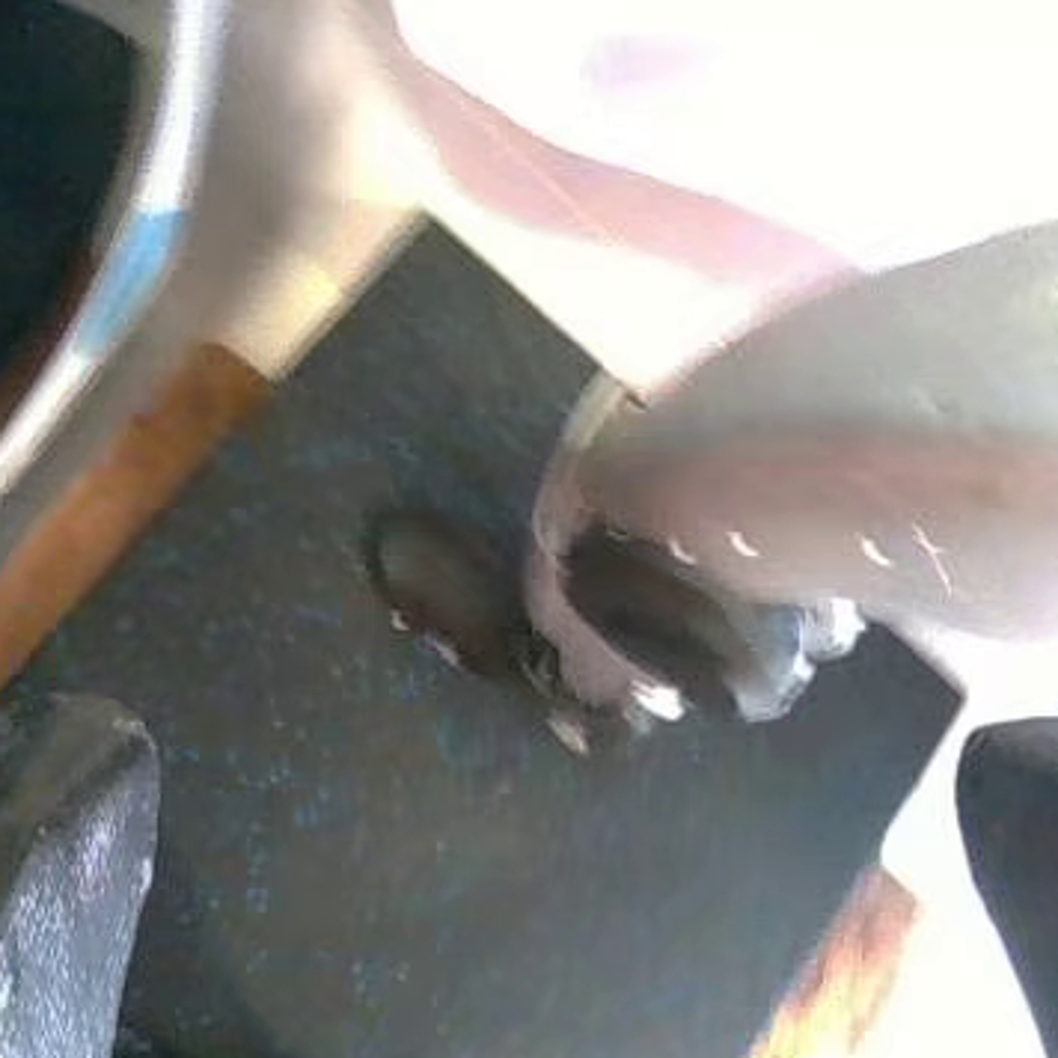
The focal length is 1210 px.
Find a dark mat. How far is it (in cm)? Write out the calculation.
Pixel: (378, 830)
Edges: (161, 518), (755, 1031)
Span in the image = √((755 - 161)² + (1031 - 518)²) = 785 px
Physical span ≈ 48.0 cm
Distance = focal length · physical span / span in the image = 1210 · 48.0 / 785 = 74.0 cm
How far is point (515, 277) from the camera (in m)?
0.762
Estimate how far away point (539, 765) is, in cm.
73.1
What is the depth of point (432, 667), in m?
0.721
